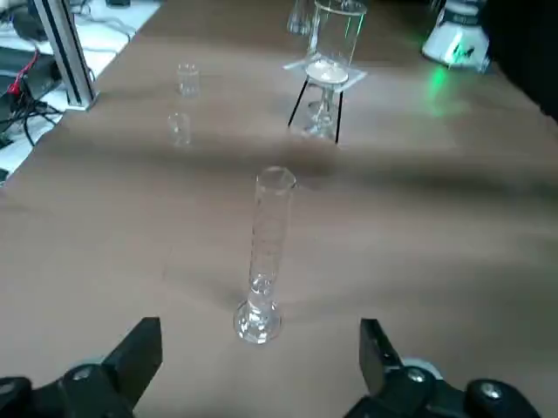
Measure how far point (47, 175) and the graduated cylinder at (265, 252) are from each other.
About 18.2 in
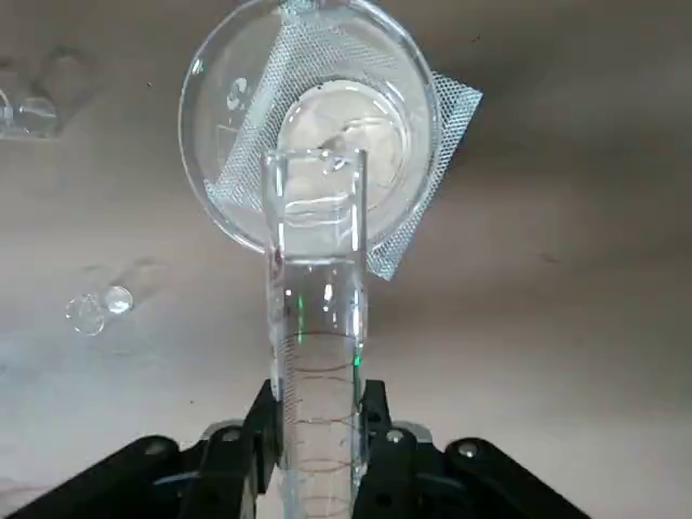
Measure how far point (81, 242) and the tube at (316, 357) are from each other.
About 15.9 in
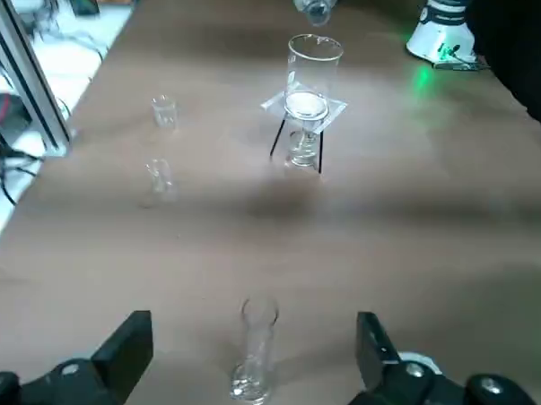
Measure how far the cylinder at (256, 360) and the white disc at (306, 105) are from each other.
About 17.5 in
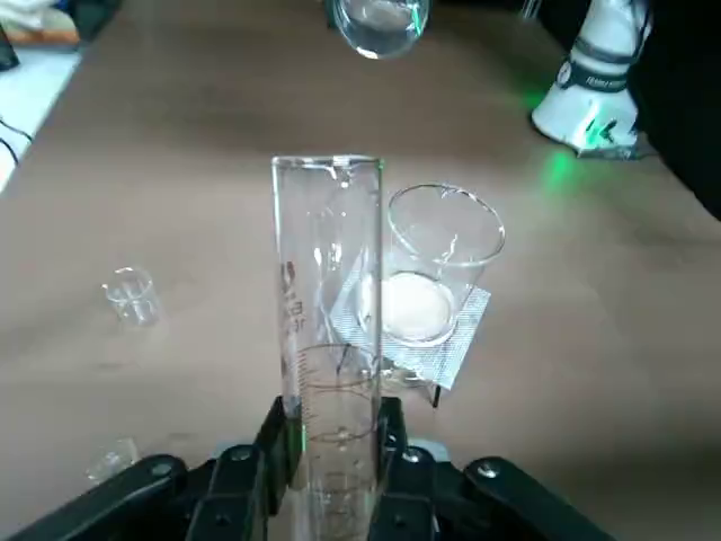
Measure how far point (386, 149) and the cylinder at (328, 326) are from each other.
About 28.8 in
